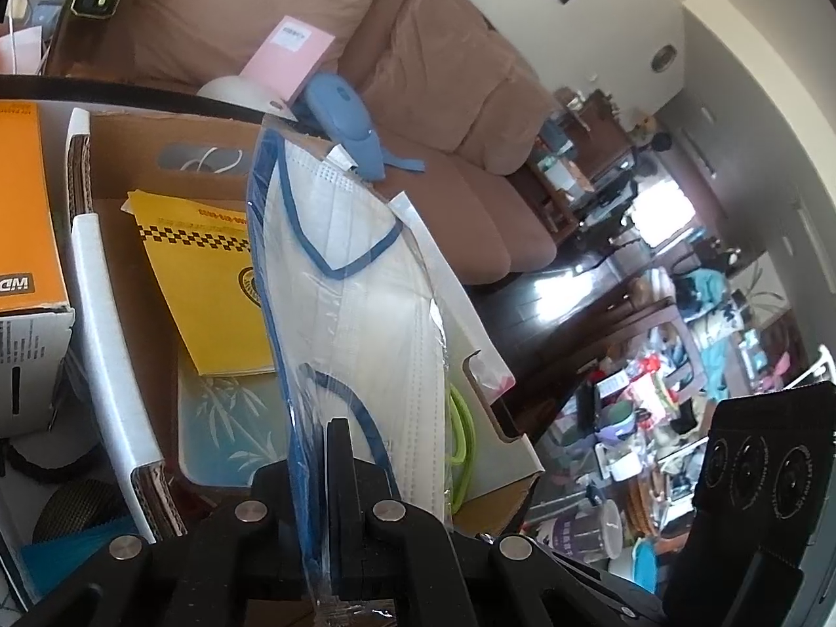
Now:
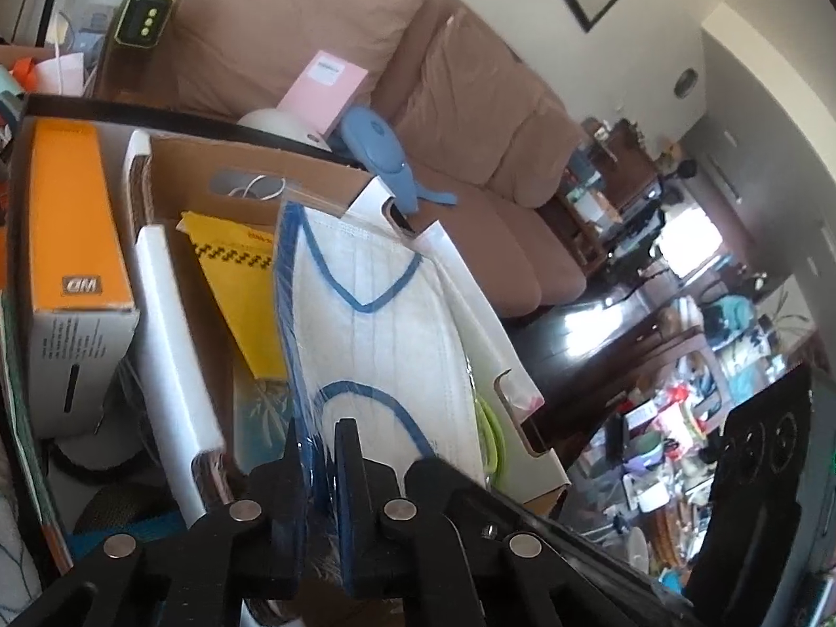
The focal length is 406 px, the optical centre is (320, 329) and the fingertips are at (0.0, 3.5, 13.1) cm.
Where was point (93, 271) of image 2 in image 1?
[25, 268]
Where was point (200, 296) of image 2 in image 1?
[145, 285]
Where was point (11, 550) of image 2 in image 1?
out of view
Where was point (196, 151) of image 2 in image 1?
[144, 126]
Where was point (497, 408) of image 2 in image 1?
[466, 390]
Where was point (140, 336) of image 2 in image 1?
[78, 334]
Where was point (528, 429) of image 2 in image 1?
[498, 409]
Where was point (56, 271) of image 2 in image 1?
out of view
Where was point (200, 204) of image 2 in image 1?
[148, 181]
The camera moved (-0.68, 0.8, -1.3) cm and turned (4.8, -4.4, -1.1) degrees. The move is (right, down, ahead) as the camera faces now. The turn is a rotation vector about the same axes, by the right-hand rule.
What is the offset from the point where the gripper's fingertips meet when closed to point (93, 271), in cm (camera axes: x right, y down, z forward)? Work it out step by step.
Same point in image 1: (25, 268)
Lens distortion: too large to triangulate
Estimated depth ≈ 12.9 cm
Right of the camera ≈ -8.2 cm
Down from the camera ≈ -2.1 cm
Offset = (right, down, depth) - fingertips = (-8.2, -2.1, 12.9) - (0.0, 3.5, 13.1) = (-8.2, -5.6, -0.2) cm
Is that point where the fingertips would close? no
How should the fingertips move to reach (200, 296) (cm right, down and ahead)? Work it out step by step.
Same point in image 1: (145, 285)
Lens distortion: too large to triangulate
Estimated depth ≈ 17.6 cm
Right of the camera ≈ -5.4 cm
Down from the camera ≈ -1.5 cm
Offset = (right, down, depth) - fingertips = (-5.4, -1.5, 17.6) - (0.0, 3.5, 13.1) = (-5.4, -5.0, 4.5) cm
Is that point where the fingertips would close? no
